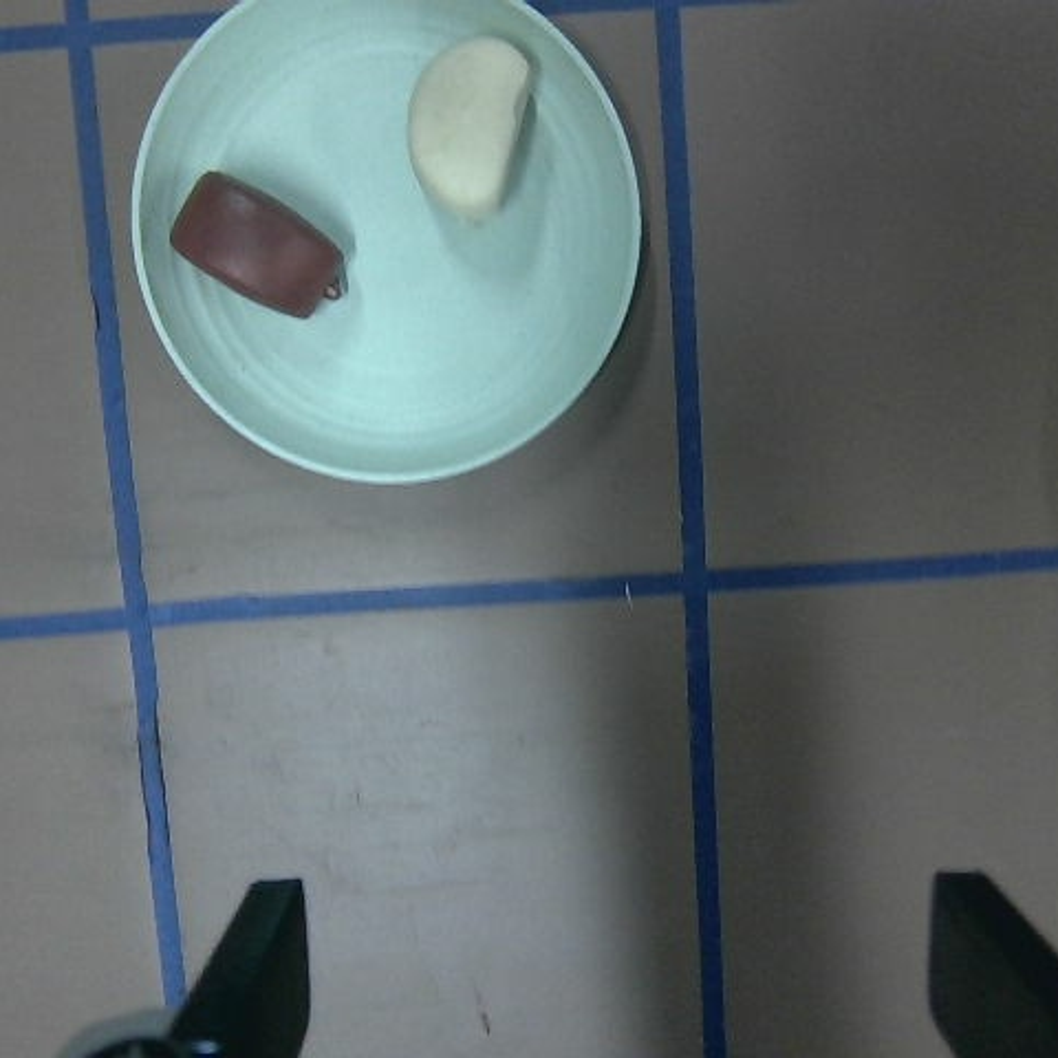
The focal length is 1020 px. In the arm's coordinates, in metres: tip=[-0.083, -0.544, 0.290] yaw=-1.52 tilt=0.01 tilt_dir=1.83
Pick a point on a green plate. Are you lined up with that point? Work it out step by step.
Green plate: at (466, 336)
Spot straight below the gripper: (567, 595)
Error right in the image: about -0.041 m
Error up in the image: about 0.111 m
Image right, in the arm's axes = (cos(yaw), sin(yaw)) = (cos(-1.52), sin(-1.52)) = (0.051, -0.999)
Image up, in the arm's axes = (-sin(yaw), cos(yaw)) = (0.999, 0.051)
Move = error right * image right + error up * image up = -0.041 * (0.051, -0.999) + 0.111 * (0.999, 0.051) = (0.109, 0.047) m
New position = tip + move = (-0.083, -0.544) + (0.109, 0.047) = (0.026, -0.497) m
Distance to move = sqrt(0.109^2 + 0.047^2) = 0.119 m
Lined up (within 0.02 m)? 0.119 >= 0.02, so no
